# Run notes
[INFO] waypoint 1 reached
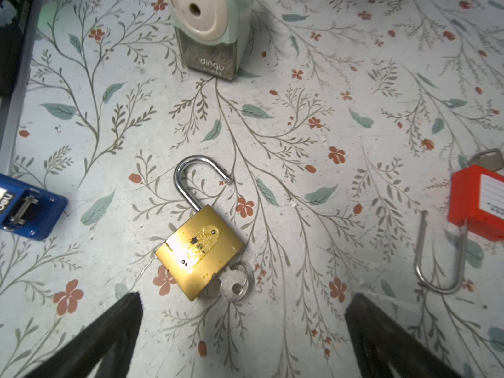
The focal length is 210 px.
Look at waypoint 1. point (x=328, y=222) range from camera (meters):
0.173
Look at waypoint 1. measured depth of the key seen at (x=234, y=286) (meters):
0.149
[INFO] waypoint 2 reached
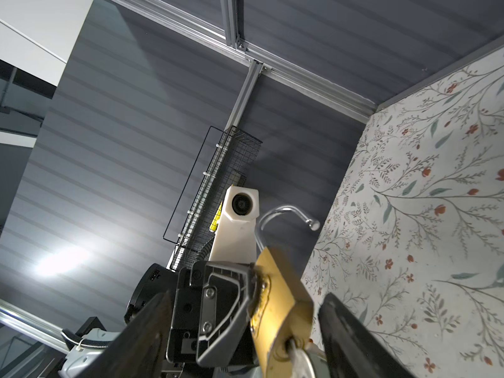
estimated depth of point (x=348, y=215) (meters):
0.530
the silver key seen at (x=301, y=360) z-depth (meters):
0.089
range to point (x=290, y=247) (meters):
0.692
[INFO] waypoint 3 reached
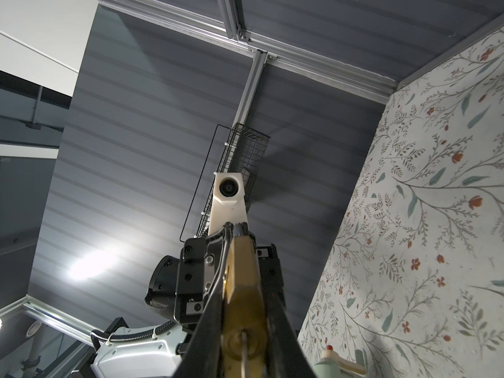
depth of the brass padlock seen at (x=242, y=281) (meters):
0.078
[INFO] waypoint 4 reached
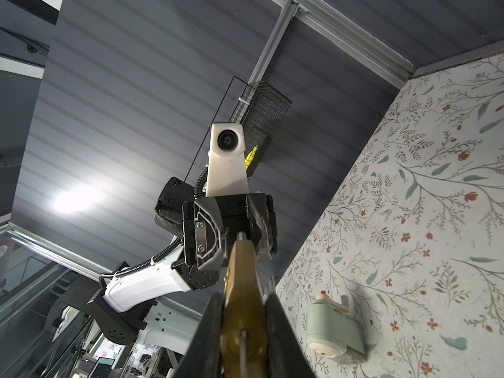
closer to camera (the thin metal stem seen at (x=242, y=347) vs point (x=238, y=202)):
thin metal stem seen at (x=242, y=347)
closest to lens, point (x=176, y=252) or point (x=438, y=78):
point (x=176, y=252)
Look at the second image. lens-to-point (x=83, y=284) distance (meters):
0.678
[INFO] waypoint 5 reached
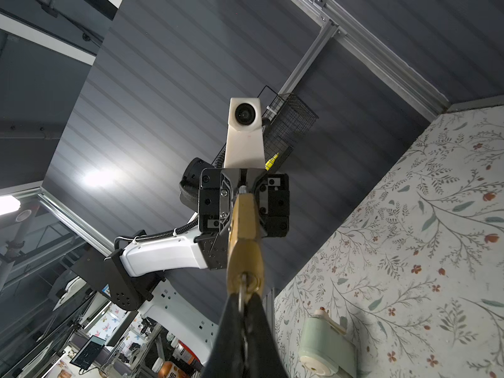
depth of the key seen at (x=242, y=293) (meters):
0.085
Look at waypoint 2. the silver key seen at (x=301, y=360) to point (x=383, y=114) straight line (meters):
0.610
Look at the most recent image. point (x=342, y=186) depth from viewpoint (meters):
0.695
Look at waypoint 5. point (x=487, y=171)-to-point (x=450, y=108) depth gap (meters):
0.214
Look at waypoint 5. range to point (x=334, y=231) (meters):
0.661
